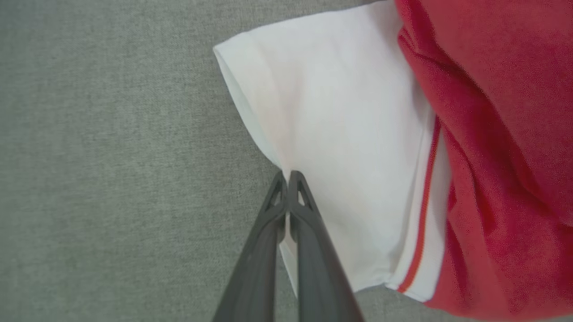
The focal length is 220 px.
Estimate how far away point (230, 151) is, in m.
0.096
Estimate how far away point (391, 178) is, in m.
0.098
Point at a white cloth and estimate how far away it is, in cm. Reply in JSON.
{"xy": [331, 102], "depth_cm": 9.9}
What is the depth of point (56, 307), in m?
0.089
